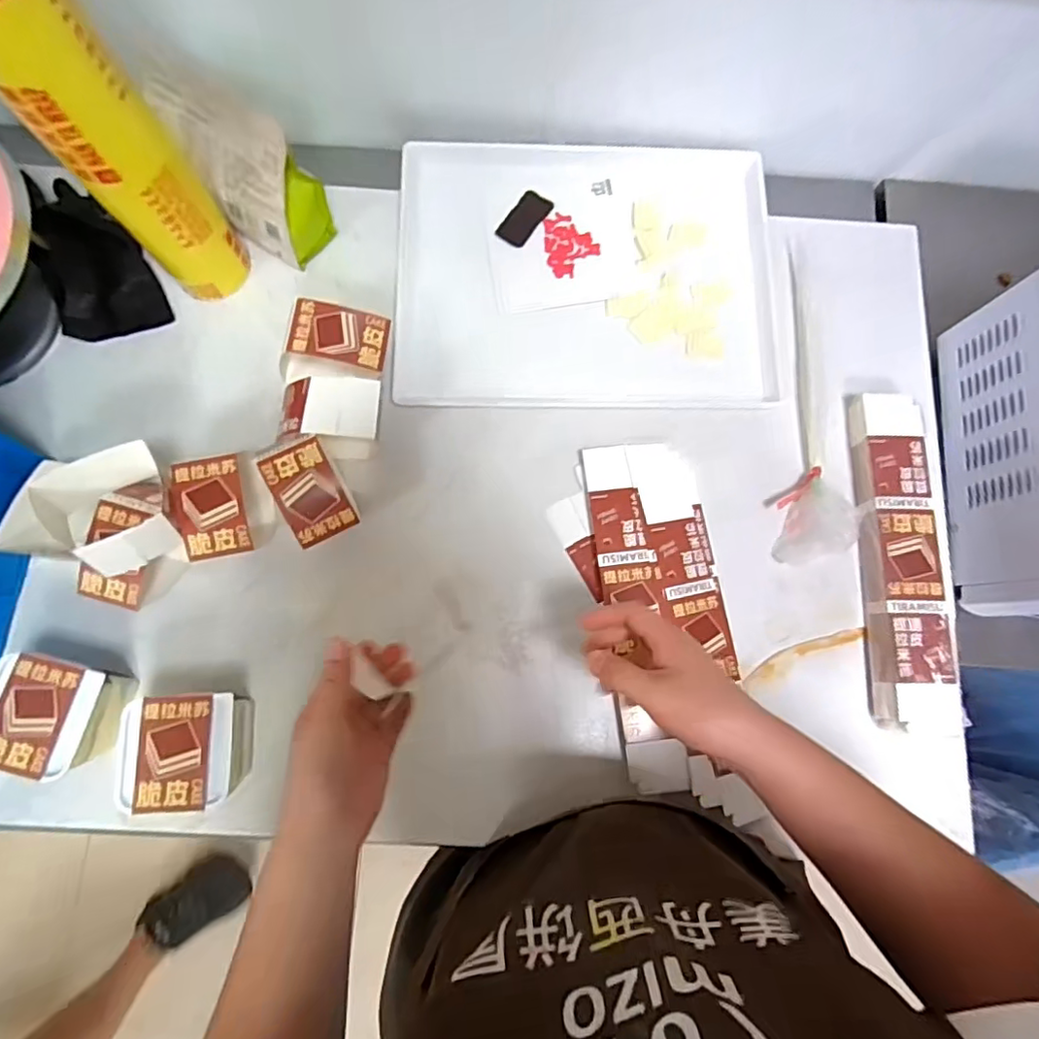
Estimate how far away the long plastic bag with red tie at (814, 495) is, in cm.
64.7
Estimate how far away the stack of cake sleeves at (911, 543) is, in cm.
60.9
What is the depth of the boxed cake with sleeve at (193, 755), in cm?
53.1
